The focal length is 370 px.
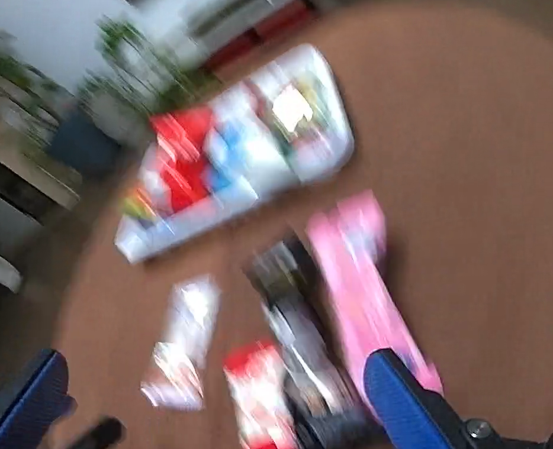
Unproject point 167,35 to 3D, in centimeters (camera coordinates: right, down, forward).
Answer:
(-61.7, -116.8, 193.7)

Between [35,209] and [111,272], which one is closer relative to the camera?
[111,272]

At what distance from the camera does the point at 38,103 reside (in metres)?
2.142

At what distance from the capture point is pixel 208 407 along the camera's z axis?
0.808 ft

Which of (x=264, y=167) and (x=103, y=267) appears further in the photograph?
(x=103, y=267)

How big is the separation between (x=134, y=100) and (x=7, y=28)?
1.133 m

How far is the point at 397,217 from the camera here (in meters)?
0.242

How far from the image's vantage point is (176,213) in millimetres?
370

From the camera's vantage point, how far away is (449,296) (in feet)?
0.624

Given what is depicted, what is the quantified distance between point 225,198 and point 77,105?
2.409m

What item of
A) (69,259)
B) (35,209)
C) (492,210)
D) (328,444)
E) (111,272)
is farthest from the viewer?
(35,209)

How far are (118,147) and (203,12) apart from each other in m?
1.201

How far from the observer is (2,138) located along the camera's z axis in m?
2.335

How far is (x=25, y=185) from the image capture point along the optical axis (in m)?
2.650

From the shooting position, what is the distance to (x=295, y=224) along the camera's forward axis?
0.303 meters

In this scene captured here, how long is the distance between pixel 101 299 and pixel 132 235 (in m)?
0.132

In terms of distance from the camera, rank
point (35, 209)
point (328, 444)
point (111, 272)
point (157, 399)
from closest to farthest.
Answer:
point (328, 444) < point (157, 399) < point (111, 272) < point (35, 209)

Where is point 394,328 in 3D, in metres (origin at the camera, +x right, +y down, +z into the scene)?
(0.059, 0.050, 0.168)

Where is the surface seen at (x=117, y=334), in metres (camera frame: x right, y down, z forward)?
(-0.183, 0.128, 0.380)

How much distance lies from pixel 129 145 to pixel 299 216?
7.976 feet

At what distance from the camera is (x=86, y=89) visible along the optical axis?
210.9 centimetres

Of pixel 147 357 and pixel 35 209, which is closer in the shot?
pixel 147 357

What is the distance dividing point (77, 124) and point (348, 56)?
7.787 feet
